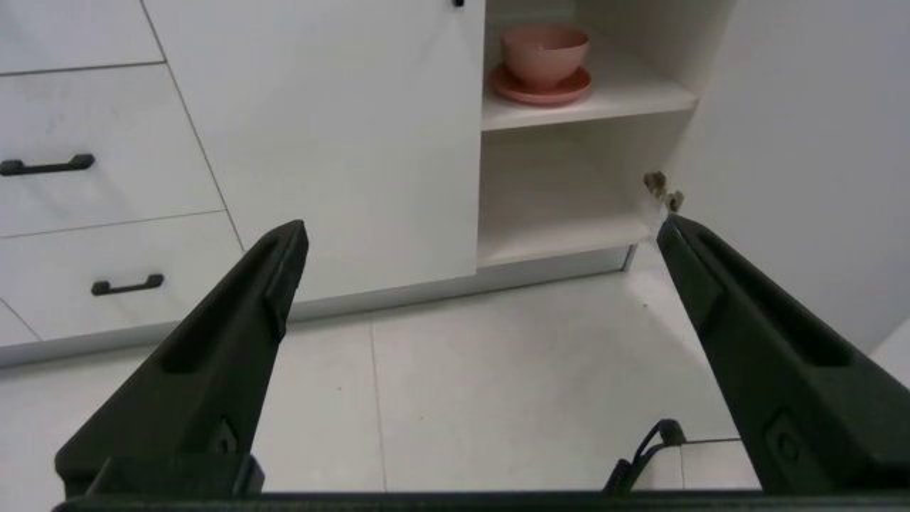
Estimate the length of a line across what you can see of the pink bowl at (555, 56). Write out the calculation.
Real size ≈ 12.5 cm
Opposite edges: (504, 56), (583, 56)
Size in the image = 583 - 504 = 79 px
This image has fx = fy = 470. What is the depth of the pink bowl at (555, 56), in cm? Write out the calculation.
Distance from the camera = focal length × real size / size in the image = 470 × 12.5 / 79 = 74.4 cm
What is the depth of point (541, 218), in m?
0.965
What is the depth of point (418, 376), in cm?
83.9
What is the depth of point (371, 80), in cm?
60.1
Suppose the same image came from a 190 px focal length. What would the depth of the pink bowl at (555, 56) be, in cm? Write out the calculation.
Distance from the camera = focal length × real size / size in the image = 190 × 12.5 / 79 = 30.1 cm
